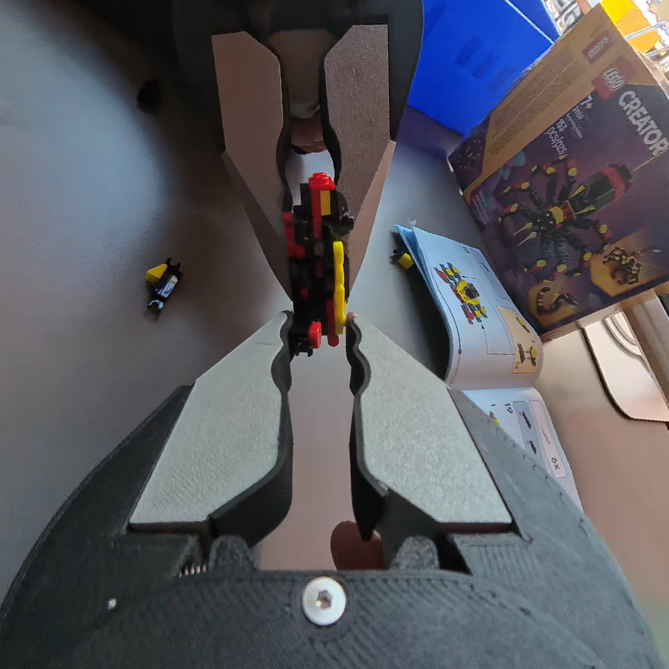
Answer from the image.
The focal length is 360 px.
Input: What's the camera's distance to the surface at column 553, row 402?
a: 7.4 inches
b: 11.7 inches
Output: b
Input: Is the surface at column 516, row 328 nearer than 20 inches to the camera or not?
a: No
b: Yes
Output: b
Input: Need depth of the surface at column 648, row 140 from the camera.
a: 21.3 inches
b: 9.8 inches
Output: b
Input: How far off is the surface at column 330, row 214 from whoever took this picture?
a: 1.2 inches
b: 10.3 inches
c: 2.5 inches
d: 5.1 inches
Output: d
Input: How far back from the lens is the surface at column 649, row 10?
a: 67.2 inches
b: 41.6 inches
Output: a
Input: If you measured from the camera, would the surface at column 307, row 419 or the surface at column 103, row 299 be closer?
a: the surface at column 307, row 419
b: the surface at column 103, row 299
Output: b
